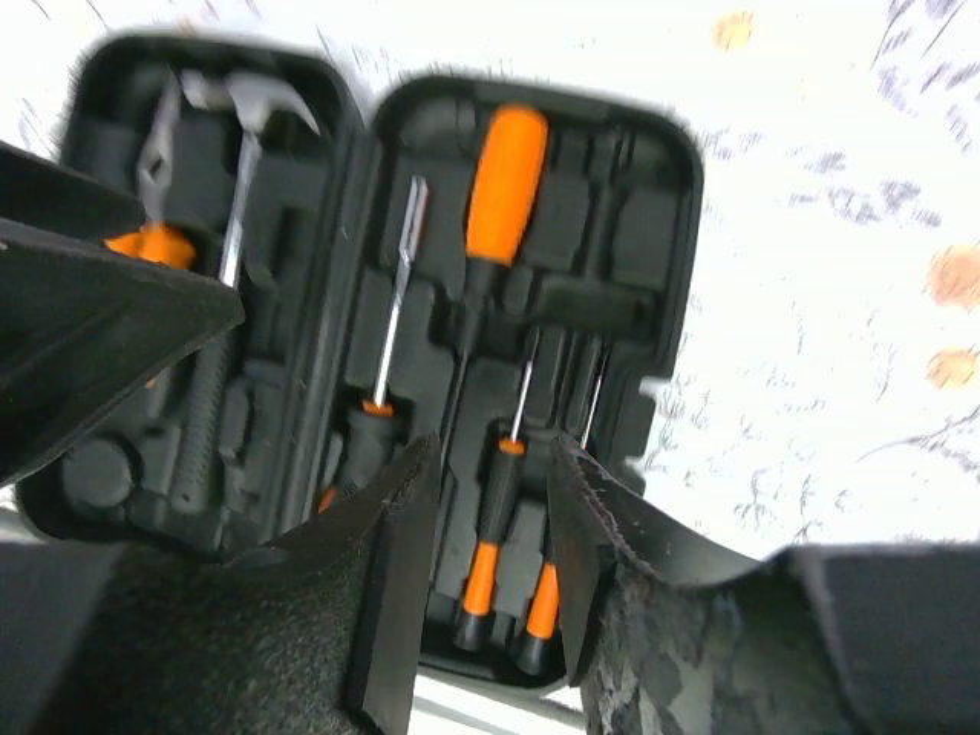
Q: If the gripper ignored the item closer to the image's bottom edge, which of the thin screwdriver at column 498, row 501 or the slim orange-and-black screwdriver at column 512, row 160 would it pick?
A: the slim orange-and-black screwdriver
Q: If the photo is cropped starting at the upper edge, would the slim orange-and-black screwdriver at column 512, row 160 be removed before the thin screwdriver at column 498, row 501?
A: yes
